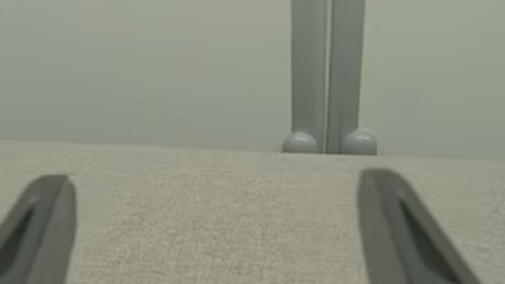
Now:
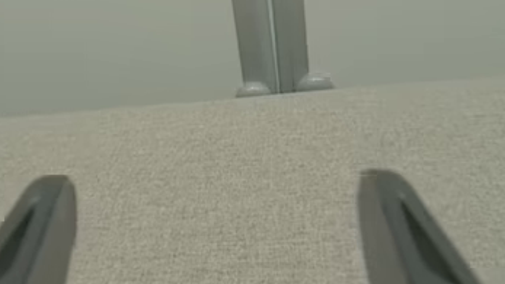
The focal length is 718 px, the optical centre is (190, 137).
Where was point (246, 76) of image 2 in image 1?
[294, 126]
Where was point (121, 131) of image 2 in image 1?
[179, 175]
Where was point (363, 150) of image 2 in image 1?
hidden
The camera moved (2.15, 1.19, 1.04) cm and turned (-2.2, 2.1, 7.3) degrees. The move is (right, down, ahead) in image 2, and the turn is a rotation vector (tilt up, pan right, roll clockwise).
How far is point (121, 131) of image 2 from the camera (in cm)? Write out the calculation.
Match in image 1: (179, 175)
Lens distortion: small
Without the rotation = (179, 175) rotated by (2.2, -2.1, -7.3) degrees = (156, 150)
Disparity in x = 156 - 121 = 35 px
Pixels from centre = 156 - 190 = -34 px
Depth = (focal length × move right - pixels from centre × move ahead) / disparity = (718 × 2.15 - (-34) × 1.04) / 35 = (1543.7 - (-35.36)) / 35 = 1579.06 / 35 = 45.1 cm
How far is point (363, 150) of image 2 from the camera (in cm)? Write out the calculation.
Match in image 1: hidden, so can't triangulate
Depth by eye ≈ 38.6 cm
